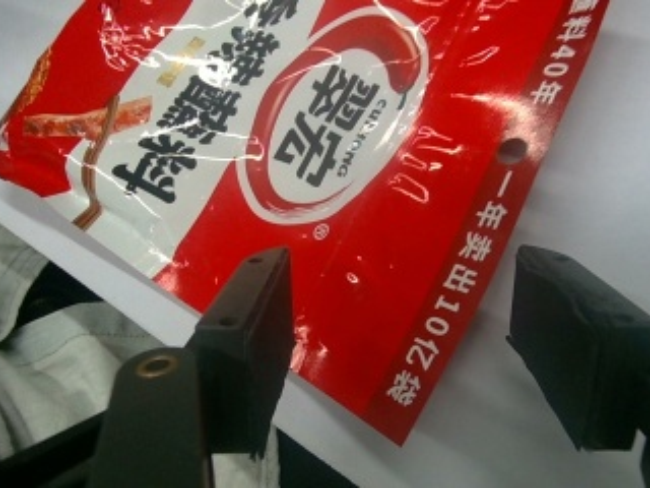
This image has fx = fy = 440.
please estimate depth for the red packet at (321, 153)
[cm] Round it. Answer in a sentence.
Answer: Seen from the camera, the red packet at (321, 153) lies at a depth of 15 centimetres.
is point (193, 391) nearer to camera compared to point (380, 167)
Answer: Yep.
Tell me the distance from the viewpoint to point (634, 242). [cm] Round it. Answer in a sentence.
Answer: From the viewpoint of this photo, point (634, 242) is 11 centimetres away.
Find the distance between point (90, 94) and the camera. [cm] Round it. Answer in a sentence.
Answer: The distance between the camera and point (90, 94) comes out to 18 centimetres.
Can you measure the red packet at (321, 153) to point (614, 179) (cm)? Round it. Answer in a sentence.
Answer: distance from the red packet at (321, 153) to point (614, 179) is roughly 9 centimetres
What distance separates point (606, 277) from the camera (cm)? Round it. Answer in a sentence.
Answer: Along the camera's viewing axis, point (606, 277) is 11 centimetres out.
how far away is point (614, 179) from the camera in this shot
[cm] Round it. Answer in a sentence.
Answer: From the viewpoint of this photo, point (614, 179) is 12 centimetres away.
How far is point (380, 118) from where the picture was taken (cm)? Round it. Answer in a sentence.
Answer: From the viewpoint of this photo, point (380, 118) is 14 centimetres away.
